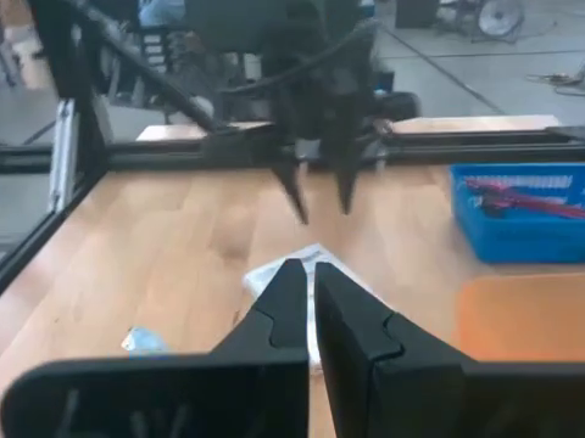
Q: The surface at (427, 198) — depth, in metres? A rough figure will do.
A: Estimated at 0.49 m.
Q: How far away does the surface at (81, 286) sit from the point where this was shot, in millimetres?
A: Somewhere near 374 mm.
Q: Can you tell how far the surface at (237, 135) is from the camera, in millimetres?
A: That's 310 mm.
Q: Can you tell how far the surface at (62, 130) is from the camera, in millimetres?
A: Roughly 507 mm.
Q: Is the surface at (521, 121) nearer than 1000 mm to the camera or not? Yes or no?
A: Yes
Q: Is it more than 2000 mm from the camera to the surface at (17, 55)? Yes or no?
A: Yes
